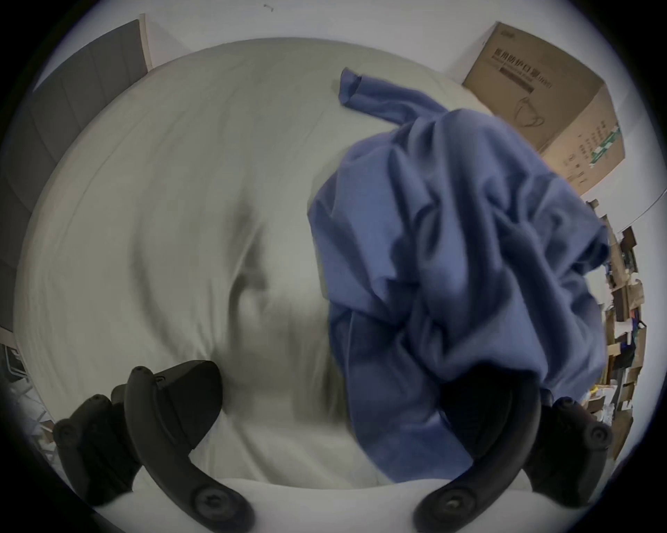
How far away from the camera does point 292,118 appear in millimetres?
140

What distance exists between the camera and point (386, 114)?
159 mm

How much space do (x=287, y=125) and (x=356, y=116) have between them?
0.222ft

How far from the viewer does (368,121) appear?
0.494ft

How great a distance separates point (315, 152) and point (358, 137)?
41mm

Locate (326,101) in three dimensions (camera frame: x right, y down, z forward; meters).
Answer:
(-0.008, -0.170, 0.155)

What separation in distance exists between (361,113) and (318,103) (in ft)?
0.144

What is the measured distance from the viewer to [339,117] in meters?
0.146

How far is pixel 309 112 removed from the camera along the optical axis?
0.144m

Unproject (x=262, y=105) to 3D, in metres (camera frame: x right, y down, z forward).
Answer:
(-0.070, -0.160, 0.143)

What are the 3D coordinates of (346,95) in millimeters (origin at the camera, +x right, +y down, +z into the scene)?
(15, -195, 167)

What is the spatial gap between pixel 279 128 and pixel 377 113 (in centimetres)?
10.0

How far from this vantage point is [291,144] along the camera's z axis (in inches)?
5.19

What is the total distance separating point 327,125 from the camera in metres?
0.140

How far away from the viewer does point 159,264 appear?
0.101m

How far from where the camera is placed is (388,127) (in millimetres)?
154
